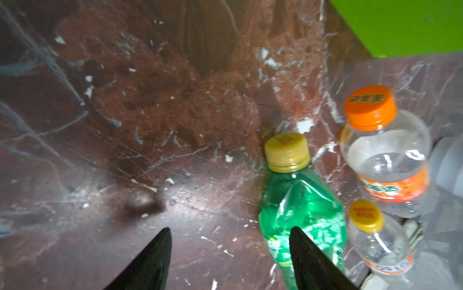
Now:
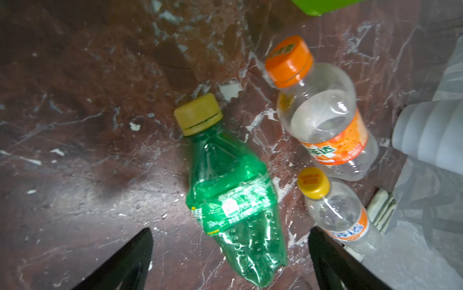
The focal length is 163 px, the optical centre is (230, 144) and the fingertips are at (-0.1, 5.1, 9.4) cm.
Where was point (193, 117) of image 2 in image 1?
[291, 158]
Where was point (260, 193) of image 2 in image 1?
[335, 230]
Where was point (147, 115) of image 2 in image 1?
[239, 148]
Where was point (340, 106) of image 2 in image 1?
[417, 153]
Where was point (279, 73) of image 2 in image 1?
[361, 118]
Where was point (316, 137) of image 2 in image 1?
[385, 177]
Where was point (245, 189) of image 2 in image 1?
[323, 225]
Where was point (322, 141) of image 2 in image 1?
[389, 181]
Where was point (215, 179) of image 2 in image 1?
[296, 214]
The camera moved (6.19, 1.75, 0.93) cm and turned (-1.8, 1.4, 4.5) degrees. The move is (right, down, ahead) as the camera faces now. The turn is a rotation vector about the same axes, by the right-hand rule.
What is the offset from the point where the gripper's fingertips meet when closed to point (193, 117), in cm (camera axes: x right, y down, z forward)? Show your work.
In image 1: (291, 158)
Lens distortion: small
Without the rotation = (291, 158) rotated by (1.8, -1.4, -4.5) degrees = (287, 148)
Parallax in x = 287 - 193 = 94 px
Pixels from centre = 287 - 230 = 57 px
Depth = (focal length · move right - pixels from centre · move ahead) / parallax = (163 · 6.19 - 57 · 0.93) / 94 = (1008.97 - 53.01) / 94 = 955.96 / 94 = 10.2 cm
Right of the camera = (x - centre x) · depth / focal length = (193 - 230) · 10.2 / 163 = -2.3 cm
Down from the camera = (y - centre y) · depth / focal length = (117 - 144) · 10.2 / 163 = -1.7 cm
Offset = (right, down, depth) - fingertips = (-2.3, -1.7, 10.2) - (-0.1, 5.1, 9.4) = (-2.2, -6.8, 0.8) cm
Between the fingers? no
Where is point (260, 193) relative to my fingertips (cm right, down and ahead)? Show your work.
In image 1: (335, 230)
Lens distortion: small
Without the rotation = (335, 230) rotated by (1.8, -1.4, -4.5) degrees = (334, 214)
Parallax in x = 334 - 260 = 74 px
Pixels from centre = 334 - 230 = 104 px
Depth = (focal length · move right - pixels from centre · move ahead) / parallax = (163 · 6.19 - 104 · 0.93) / 74 = (1008.97 - 96.72) / 74 = 912.25 / 74 = 12.3 cm
Right of the camera ≈ 2.3 cm
Down from the camera ≈ 3.5 cm
Offset = (right, down, depth) - fingertips = (2.3, 3.5, 12.3) - (-0.1, 5.1, 9.4) = (2.4, -1.6, 2.9) cm
Between the fingers? no
